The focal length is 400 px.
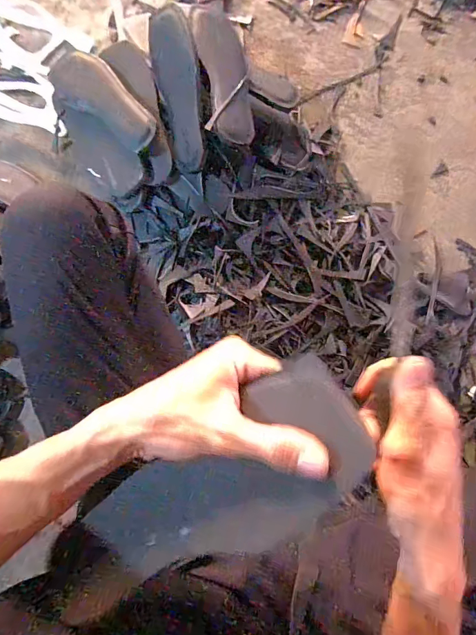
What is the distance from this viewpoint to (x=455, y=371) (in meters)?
0.649

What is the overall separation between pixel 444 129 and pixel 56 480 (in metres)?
0.832

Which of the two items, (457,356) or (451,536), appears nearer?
(451,536)

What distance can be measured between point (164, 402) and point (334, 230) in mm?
510

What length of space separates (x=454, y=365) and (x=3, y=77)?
98.4cm

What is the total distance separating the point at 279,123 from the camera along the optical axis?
0.669 m

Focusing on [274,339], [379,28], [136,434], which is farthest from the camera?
[379,28]

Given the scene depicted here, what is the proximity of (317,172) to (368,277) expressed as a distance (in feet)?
0.675

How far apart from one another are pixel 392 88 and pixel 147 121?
18.65 inches

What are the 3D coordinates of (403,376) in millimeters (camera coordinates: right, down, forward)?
(121, 43, 288)

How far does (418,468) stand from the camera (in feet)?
0.901

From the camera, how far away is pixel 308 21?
0.766 metres

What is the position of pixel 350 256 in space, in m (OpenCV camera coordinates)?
(0.192, -0.104, 0.665)

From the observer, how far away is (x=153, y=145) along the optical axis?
2.083 ft

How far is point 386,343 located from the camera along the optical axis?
638 mm

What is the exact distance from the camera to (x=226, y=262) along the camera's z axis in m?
0.664

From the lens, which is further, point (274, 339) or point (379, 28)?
point (379, 28)

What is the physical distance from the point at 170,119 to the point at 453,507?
0.633 meters

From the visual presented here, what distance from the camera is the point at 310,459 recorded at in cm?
24.6

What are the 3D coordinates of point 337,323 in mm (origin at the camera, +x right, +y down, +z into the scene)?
(164, 9, 649)

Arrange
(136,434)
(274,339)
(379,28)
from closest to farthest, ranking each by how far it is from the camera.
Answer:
1. (136,434)
2. (274,339)
3. (379,28)

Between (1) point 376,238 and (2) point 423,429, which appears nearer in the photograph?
(2) point 423,429

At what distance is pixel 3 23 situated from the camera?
0.753m
